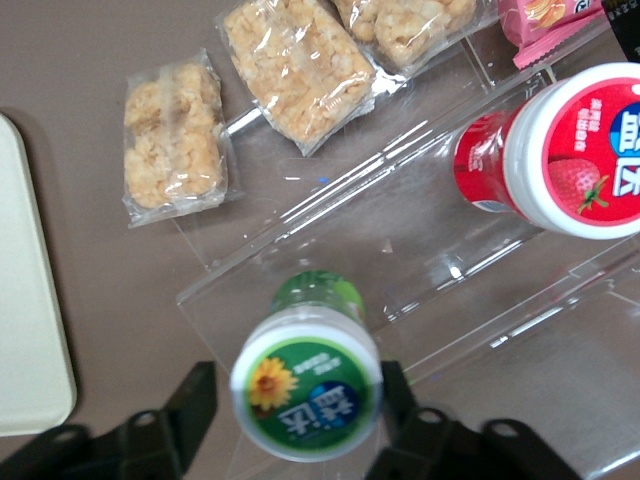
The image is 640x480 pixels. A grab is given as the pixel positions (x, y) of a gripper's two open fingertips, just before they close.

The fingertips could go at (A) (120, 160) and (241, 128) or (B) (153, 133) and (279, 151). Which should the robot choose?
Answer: A

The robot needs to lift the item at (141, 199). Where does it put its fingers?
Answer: [[119, 145], [239, 120]]

